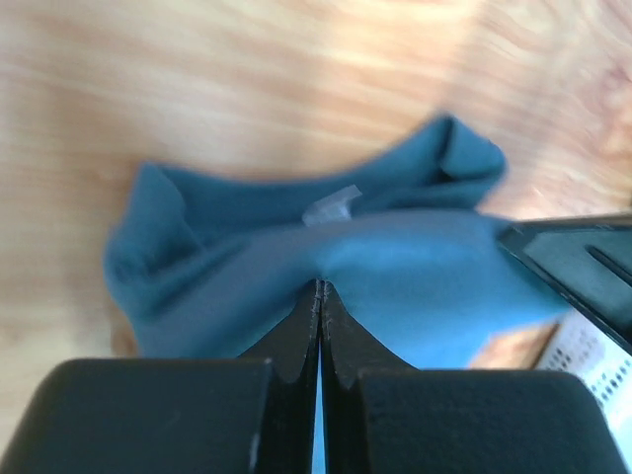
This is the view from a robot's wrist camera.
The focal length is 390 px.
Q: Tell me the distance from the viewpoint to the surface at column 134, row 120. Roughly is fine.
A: 12 centimetres
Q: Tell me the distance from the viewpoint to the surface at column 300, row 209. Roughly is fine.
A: 17 centimetres
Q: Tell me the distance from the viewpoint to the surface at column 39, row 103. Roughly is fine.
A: 11 centimetres
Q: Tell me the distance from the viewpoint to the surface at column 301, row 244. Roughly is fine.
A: 14 centimetres
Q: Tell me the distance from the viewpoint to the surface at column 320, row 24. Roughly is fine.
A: 14 centimetres
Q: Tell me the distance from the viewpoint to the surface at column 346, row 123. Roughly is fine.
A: 17 centimetres
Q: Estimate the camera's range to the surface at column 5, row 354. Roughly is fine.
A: 13 centimetres
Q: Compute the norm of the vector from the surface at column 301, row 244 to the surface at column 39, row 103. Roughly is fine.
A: 9 centimetres
